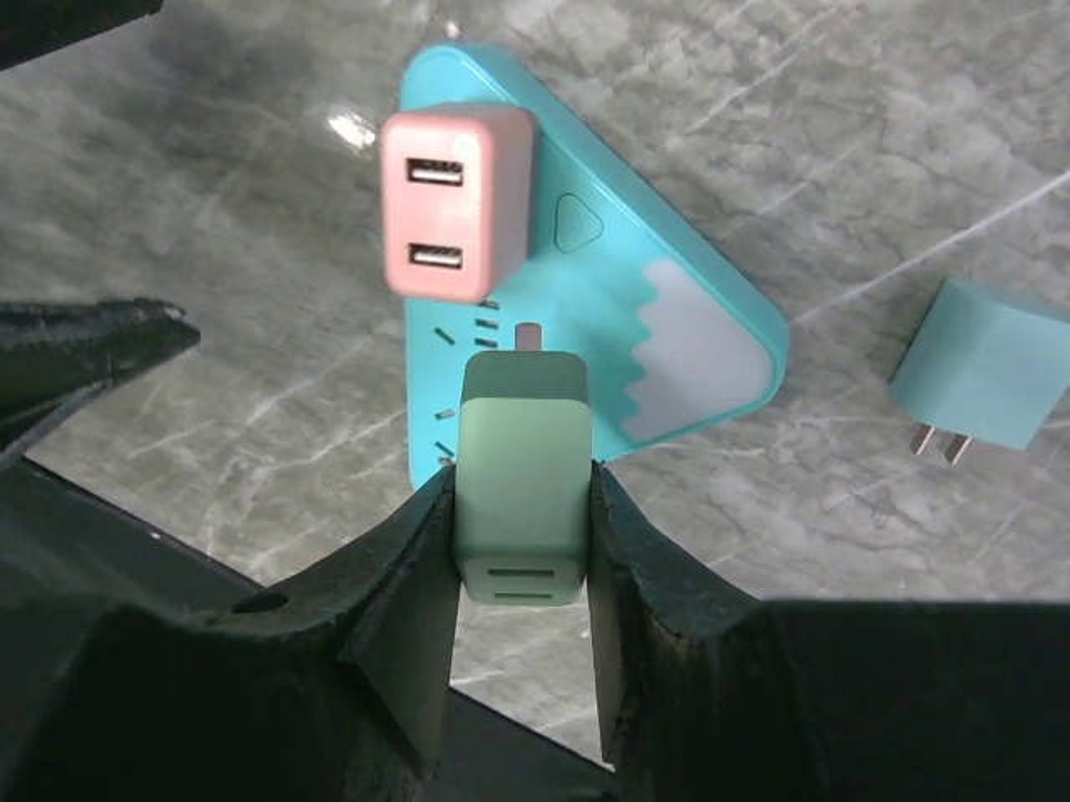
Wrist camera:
Along the camera's depth axis, is the teal power strip at pixel (681, 343) closer or farther than the green plug at pixel (522, 508)?

farther

The pink USB plug at pixel (455, 162) stays where it is. Does the teal power strip at pixel (681, 343) need to be moved left or right to reach it?

left

To get the green plug at pixel (522, 508) onto the pink USB plug at pixel (455, 162), is the required image direction down or up?

up

Based on the image, is the green plug at pixel (522, 508) more than 0.04 meters across?

Nope.

Should the teal power strip at pixel (681, 343) go down or up in the frame in order to reach the pink USB plug at pixel (455, 162)?

up

